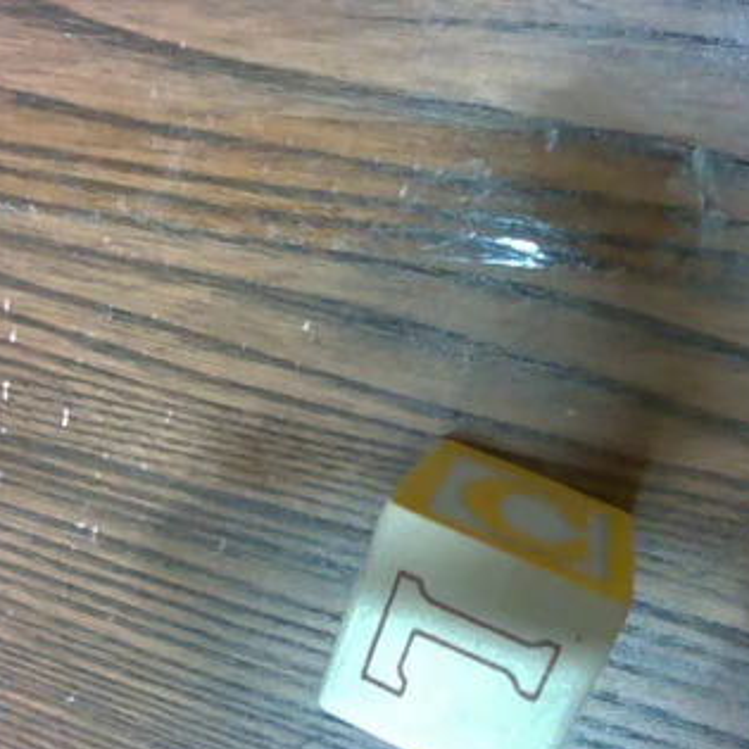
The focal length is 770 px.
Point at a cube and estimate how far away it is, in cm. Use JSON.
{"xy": [495, 590], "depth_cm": 8.7}
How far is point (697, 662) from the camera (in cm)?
11.4
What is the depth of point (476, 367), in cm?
11.2
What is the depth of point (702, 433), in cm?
10.6
